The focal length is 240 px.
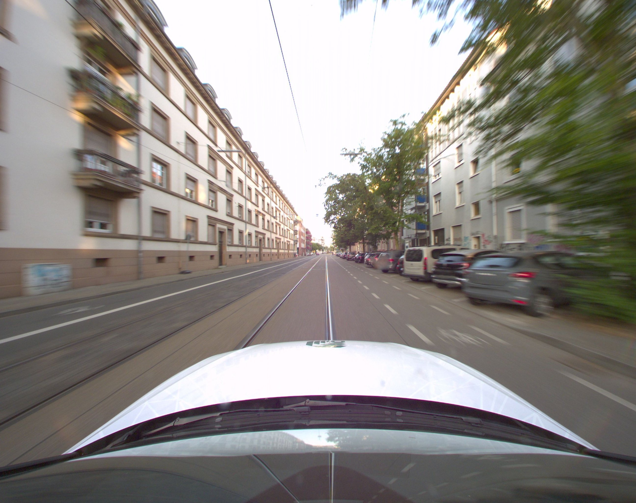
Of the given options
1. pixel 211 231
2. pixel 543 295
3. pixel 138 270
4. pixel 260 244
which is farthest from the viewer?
pixel 260 244

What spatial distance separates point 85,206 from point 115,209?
4.86 ft

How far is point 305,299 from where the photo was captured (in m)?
7.44

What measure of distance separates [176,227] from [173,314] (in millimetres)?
13272

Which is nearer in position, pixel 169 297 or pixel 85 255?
pixel 169 297

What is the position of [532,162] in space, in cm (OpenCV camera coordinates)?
(393, -161, 445)

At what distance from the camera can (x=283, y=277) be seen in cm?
1440

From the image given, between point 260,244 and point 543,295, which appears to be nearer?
point 543,295

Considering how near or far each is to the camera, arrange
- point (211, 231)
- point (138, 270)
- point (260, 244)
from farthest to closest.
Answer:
point (260, 244), point (211, 231), point (138, 270)

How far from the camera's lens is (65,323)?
5359 millimetres

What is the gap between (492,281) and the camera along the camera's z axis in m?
5.93

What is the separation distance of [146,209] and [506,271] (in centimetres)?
1723

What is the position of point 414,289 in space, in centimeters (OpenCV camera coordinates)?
(373, 158, 964)

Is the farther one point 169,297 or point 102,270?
point 102,270

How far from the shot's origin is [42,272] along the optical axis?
335 inches

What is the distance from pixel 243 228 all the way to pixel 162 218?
584 inches

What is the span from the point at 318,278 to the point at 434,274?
239 inches

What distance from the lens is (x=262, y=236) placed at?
39136 millimetres

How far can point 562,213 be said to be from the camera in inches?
186

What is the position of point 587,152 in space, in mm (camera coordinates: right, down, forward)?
(4539, -1643, 4079)

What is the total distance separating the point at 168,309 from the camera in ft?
21.4

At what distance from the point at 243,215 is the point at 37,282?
2269 centimetres

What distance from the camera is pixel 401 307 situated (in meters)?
6.60
